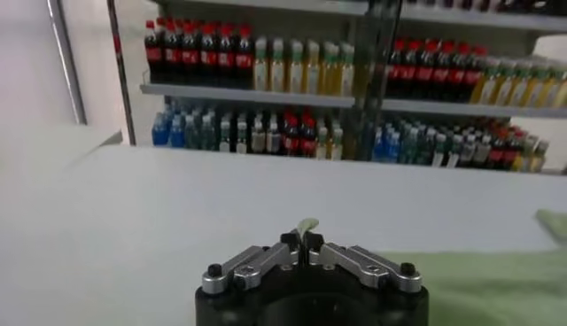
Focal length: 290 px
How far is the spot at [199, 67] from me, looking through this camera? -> ~113.7 centimetres
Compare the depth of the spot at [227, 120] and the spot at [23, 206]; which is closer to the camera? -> the spot at [23, 206]
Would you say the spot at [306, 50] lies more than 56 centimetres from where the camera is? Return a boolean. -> true
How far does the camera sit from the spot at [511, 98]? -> ~125.2 centimetres
